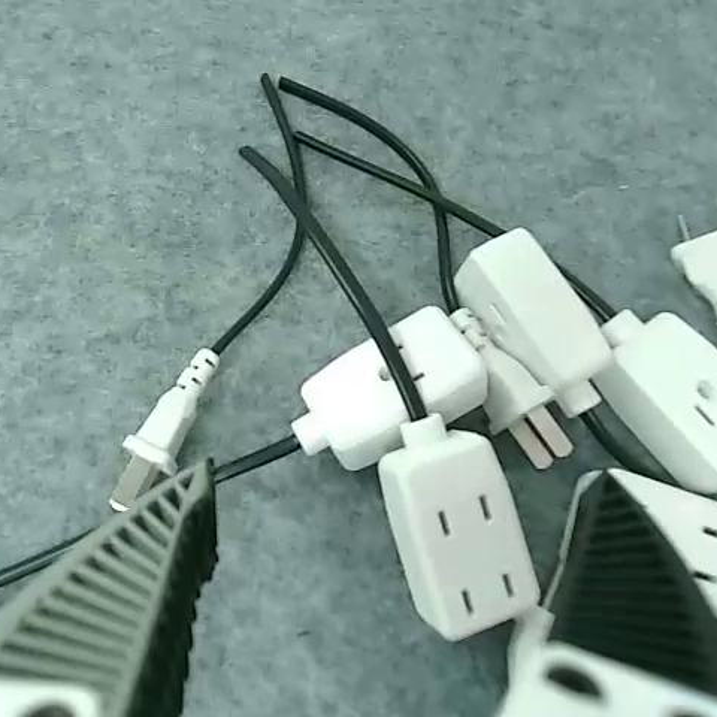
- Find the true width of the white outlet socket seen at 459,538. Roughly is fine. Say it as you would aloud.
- three centimetres
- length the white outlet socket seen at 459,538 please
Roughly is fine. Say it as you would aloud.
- four centimetres
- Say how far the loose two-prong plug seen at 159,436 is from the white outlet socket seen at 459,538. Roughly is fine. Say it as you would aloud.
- eight centimetres
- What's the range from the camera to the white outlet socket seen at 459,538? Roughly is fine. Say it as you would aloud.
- sixteen centimetres
